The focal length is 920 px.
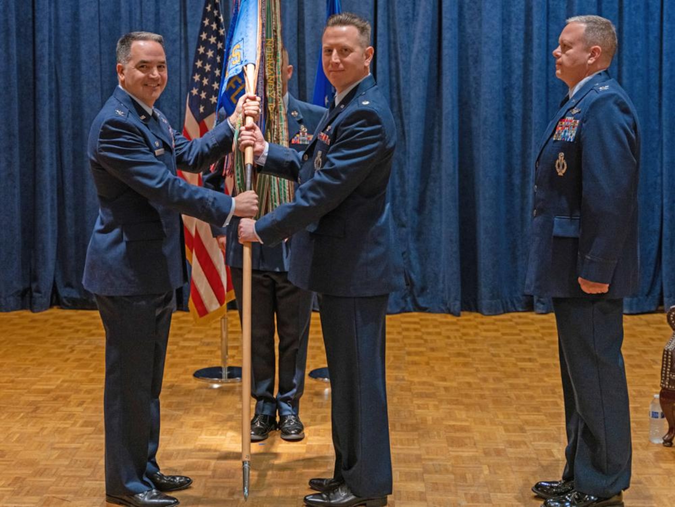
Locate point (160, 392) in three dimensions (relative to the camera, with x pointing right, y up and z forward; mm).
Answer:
(-876, -690, 4539)

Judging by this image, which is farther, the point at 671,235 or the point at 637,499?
the point at 671,235

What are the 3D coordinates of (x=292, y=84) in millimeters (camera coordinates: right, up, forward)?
(-329, 1241, 6730)

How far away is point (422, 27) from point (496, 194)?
4.40 ft

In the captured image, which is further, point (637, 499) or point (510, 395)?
point (510, 395)

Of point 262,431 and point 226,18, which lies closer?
point 262,431

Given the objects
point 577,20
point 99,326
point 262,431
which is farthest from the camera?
point 99,326

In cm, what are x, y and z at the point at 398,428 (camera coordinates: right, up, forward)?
(28, -80, 419)

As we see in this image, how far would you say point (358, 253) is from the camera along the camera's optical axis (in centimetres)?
315

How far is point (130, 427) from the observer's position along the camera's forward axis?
3.26 meters

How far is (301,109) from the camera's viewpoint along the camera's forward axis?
4355mm

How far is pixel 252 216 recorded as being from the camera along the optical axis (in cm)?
333

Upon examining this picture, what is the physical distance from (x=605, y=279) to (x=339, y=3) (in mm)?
3371

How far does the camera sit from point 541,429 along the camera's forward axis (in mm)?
4141

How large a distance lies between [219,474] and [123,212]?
1135mm

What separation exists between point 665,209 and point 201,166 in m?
4.30

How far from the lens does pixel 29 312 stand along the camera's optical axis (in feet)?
22.7

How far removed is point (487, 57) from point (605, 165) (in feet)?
12.8

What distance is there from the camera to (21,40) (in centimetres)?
695

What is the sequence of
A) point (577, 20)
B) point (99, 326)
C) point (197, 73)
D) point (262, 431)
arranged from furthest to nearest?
point (99, 326) > point (197, 73) > point (262, 431) > point (577, 20)

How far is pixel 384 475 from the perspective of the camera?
3.22 meters

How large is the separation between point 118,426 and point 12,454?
845 millimetres

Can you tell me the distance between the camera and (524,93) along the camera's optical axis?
22.5 feet
